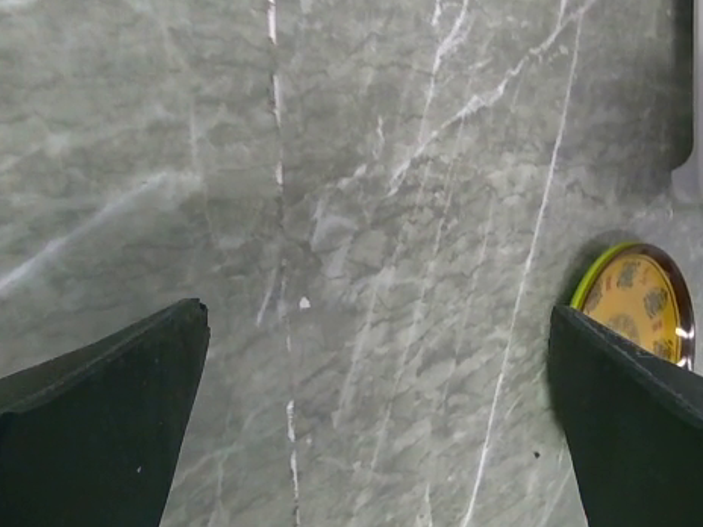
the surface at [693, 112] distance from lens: 452 mm
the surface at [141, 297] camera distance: 222 mm
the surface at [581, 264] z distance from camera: 376 mm
